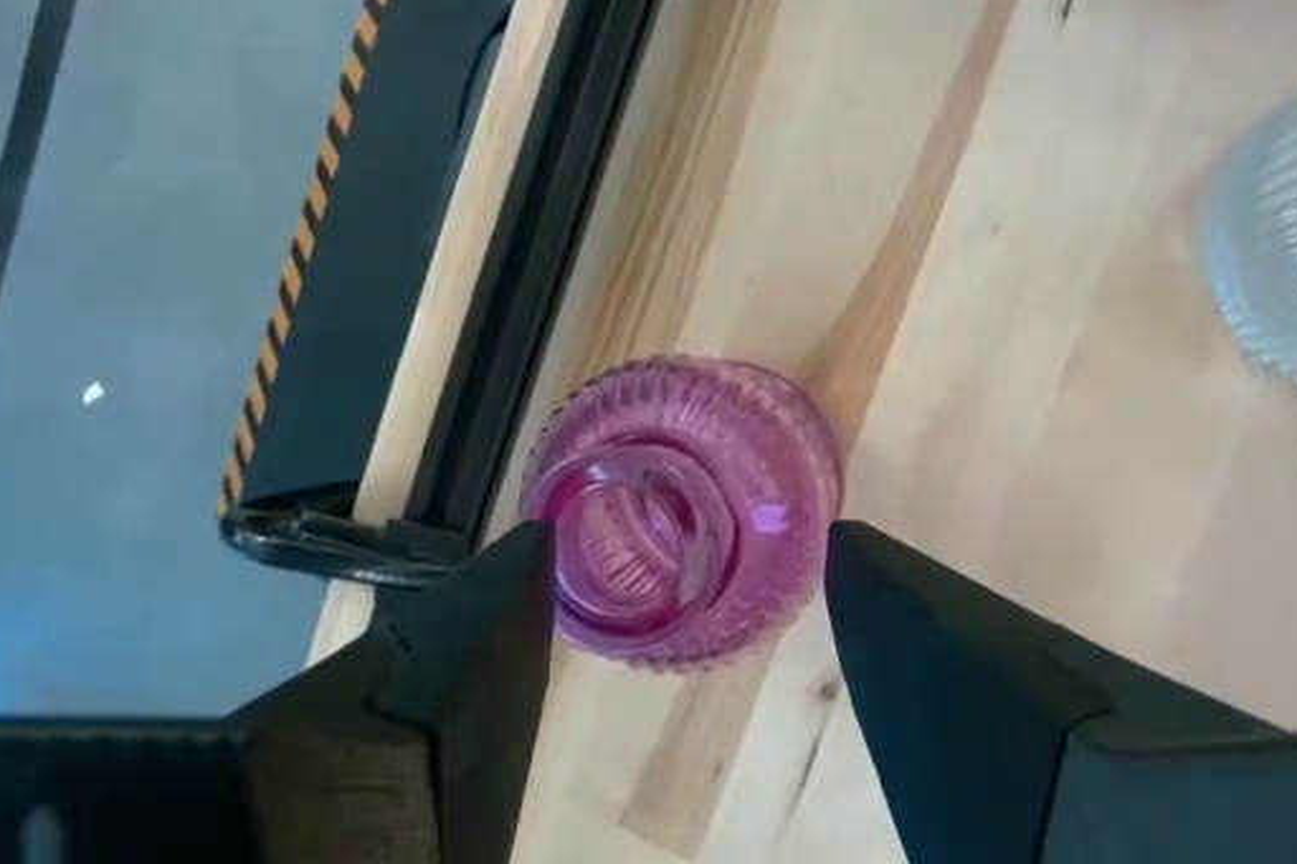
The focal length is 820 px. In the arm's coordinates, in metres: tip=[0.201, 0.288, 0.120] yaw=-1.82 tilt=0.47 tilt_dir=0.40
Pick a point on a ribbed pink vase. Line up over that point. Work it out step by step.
Ribbed pink vase: at (682, 482)
Going straight down, the gripper lands at: (737, 534)
Error right in the image ≈ -0.008 m
Error up in the image ≈ 0.008 m
Image right, in the arm's axes = (cos(yaw), sin(yaw)) = (cos(-1.82), sin(-1.82)) = (-0.247, -0.969)
Image up, in the arm's axes = (-sin(yaw), cos(yaw)) = (0.969, -0.247)
Move = error right × image right + error up × image up = -0.008 × (-0.247, -0.969) + 0.008 × (0.969, -0.247) = (0.010, 0.006) m
Target = tip + move = (0.201, 0.288) + (0.010, 0.006) = (0.211, 0.294) m
Distance to move = √(0.010² + 0.006²) = 0.012 m
Already lined up (within 0.02 m)? 0.012 < 0.02, so yes
